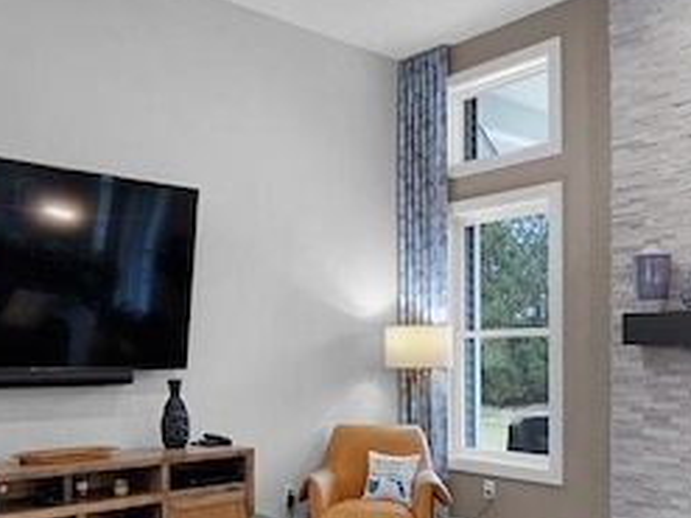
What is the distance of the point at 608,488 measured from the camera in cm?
449

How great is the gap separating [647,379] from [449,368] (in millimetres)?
1361

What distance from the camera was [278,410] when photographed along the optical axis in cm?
478

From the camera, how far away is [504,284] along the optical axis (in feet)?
17.5

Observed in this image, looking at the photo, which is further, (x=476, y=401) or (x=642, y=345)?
(x=476, y=401)

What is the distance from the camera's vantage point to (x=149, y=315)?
409 centimetres

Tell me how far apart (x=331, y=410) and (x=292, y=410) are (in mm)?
342

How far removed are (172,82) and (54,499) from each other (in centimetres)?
240

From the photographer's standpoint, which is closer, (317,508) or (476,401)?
(317,508)

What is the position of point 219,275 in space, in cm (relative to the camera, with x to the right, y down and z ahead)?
(-77, 12, 460)

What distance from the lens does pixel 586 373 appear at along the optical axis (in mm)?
4719

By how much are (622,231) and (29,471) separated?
3380 millimetres

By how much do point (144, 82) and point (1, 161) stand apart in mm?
1089

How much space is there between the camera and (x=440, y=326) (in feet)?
17.4

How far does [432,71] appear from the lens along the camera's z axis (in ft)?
18.5

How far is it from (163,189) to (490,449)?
111 inches

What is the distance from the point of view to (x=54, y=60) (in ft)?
13.2

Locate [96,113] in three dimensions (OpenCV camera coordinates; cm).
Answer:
(-135, -76, 416)

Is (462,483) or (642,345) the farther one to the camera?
(462,483)

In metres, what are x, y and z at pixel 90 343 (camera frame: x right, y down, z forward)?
(-1.31, 0.44, 3.84)

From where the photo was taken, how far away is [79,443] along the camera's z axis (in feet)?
12.7

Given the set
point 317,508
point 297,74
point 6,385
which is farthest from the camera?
point 297,74

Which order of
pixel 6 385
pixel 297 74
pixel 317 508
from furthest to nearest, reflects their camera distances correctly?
1. pixel 297 74
2. pixel 317 508
3. pixel 6 385
